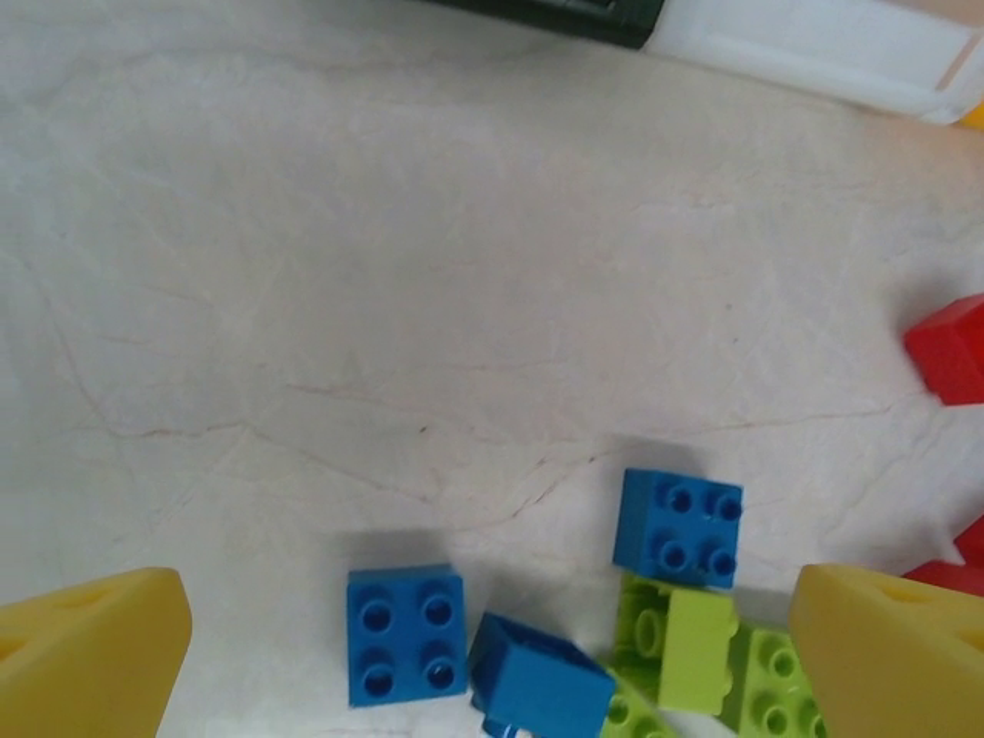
To make the blue lego at (405, 614) bump the lime brick at (674, 631) by a sideways shove, should the shove go rightward or leftward, as the camera sees it?
[1] rightward
[2] leftward
-> [1]
Should a stitched panorama frame go on the right or left edge to reveal more space on the side of the gripper opposite the lime brick at (674, 631)?
[1] left
[2] right
-> [1]
